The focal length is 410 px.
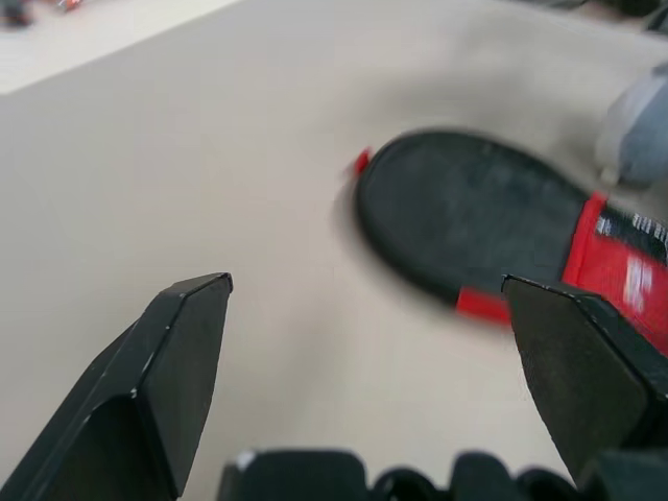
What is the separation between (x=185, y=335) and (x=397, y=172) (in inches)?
10.37

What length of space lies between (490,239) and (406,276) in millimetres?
68

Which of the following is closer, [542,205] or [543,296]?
[543,296]

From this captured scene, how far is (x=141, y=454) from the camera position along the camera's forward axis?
2.43 inches

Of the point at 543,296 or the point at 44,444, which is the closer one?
the point at 44,444

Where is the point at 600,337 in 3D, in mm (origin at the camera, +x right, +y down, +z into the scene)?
(44, 14, 68)

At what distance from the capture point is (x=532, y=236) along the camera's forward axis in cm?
28.5

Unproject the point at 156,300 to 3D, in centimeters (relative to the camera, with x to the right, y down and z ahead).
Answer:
(-3.2, 0.9, 7.4)

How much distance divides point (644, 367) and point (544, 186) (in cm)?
29.2

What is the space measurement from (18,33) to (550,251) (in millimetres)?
549

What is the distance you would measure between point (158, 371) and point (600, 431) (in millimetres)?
71

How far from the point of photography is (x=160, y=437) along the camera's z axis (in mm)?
62

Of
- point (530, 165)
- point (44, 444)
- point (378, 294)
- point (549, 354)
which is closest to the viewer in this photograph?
point (44, 444)

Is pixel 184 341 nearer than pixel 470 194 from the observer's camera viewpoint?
Yes

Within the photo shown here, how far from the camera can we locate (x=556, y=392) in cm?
7.8

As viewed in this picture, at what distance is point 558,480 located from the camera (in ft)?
0.177

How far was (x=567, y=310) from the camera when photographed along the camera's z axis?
0.252ft

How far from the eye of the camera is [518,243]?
0.917ft

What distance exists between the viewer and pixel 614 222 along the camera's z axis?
29.6cm

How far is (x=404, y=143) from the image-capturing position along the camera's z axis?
0.336 m

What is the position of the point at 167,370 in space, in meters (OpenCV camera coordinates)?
(-0.026, 0.019, 0.064)

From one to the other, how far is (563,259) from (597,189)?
0.361 ft

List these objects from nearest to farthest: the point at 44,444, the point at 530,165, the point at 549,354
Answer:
the point at 44,444 < the point at 549,354 < the point at 530,165
